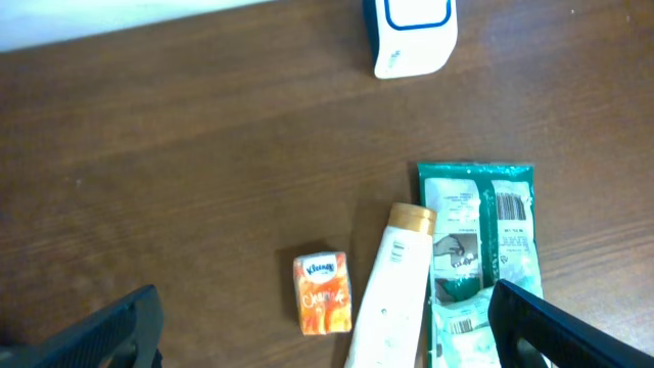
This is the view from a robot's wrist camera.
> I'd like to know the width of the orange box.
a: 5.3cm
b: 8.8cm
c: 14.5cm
a
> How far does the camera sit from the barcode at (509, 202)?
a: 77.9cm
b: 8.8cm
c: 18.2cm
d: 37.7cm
d
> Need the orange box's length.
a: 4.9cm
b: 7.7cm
b
